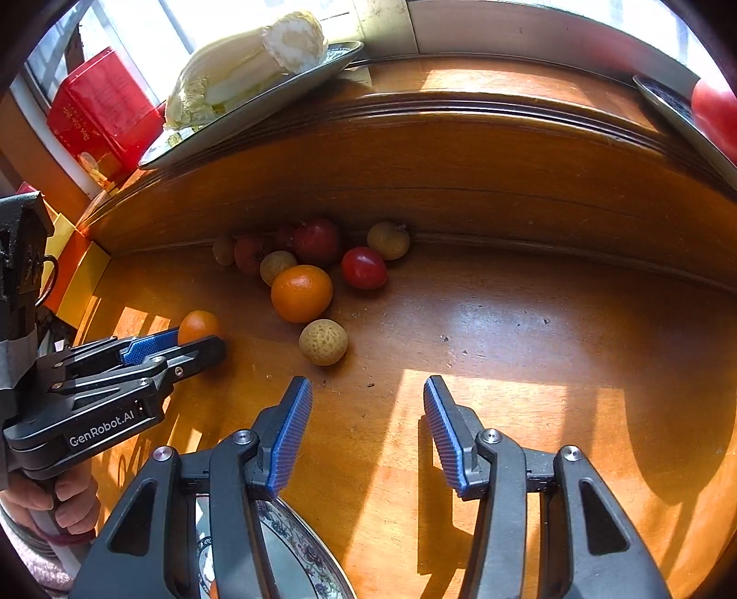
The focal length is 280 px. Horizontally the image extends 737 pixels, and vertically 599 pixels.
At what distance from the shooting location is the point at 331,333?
0.14 m

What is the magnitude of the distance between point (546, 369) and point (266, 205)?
20.5 cm

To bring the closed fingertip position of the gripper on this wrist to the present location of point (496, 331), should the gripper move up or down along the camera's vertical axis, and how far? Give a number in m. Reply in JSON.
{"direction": "up", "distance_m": 0.025}

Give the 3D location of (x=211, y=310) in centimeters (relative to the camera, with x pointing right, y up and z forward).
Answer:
(-12.6, -0.1, 20.2)

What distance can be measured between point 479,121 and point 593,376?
0.457 ft

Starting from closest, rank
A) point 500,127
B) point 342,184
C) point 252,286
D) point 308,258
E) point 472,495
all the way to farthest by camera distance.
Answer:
point 472,495 → point 500,127 → point 342,184 → point 308,258 → point 252,286

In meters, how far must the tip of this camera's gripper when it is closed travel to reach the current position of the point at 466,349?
0.05

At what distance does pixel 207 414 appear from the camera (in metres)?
0.16

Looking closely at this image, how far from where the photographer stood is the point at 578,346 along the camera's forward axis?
12.3cm

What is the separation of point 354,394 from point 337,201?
0.12 metres

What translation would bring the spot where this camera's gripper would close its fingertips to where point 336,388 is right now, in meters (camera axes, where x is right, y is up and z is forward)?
(-0.019, -0.006, 0.020)

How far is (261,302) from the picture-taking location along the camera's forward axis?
0.626ft

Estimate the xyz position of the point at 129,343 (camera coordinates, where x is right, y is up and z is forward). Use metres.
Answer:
(-0.159, -0.022, 0.137)

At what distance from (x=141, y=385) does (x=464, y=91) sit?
0.19 metres

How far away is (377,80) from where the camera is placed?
0.406ft

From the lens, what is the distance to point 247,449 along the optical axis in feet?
0.23

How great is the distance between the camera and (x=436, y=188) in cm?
14.1

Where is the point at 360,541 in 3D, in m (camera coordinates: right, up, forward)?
(-0.004, -0.115, 0.106)

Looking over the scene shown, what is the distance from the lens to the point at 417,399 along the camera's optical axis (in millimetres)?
136

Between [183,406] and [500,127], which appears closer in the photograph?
[500,127]

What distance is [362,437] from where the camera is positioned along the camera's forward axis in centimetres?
13.3

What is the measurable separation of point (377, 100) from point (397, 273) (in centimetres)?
10.2

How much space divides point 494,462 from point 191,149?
17.9cm

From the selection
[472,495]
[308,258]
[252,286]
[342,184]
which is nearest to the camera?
[472,495]

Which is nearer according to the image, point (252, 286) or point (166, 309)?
point (252, 286)

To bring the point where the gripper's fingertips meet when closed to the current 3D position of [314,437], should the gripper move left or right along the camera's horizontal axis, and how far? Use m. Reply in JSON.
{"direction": "left", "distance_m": 0.030}

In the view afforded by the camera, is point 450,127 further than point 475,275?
No
